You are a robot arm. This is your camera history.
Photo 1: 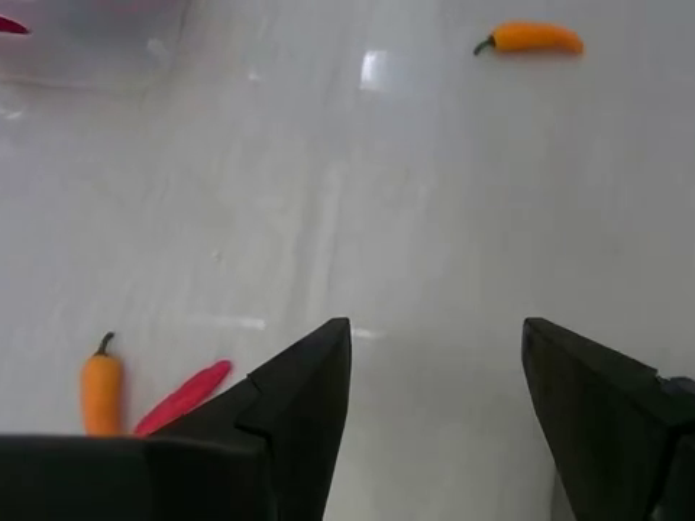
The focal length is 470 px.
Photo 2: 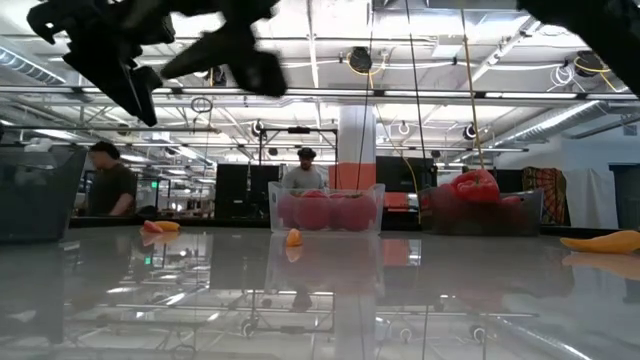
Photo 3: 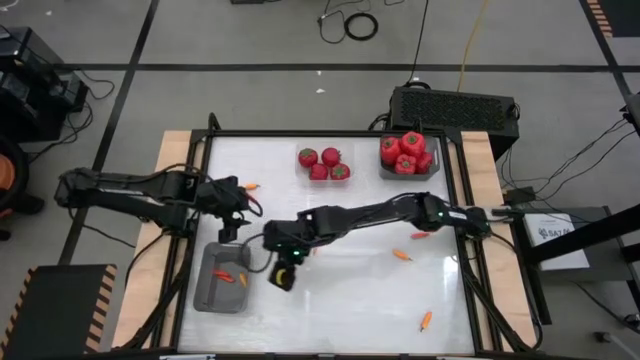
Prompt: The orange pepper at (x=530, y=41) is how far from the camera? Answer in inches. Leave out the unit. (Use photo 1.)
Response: 10.1

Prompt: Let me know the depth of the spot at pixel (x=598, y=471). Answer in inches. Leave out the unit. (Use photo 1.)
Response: 2.8

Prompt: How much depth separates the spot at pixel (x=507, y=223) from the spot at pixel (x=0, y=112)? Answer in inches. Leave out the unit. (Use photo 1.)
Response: 1.7

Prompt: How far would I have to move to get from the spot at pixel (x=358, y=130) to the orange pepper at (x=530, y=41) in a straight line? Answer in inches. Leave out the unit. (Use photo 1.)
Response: 4.4

